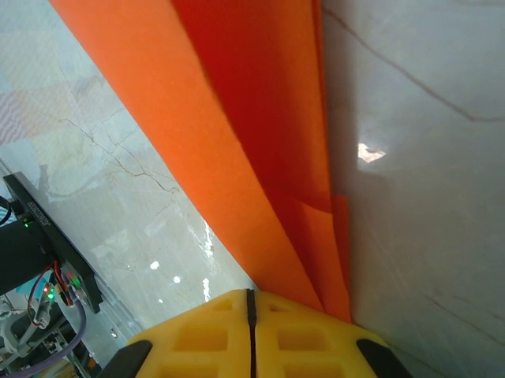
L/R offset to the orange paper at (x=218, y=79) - left by 7 millimeters
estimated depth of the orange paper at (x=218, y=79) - 60 millimeters
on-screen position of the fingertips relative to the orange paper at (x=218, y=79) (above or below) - below
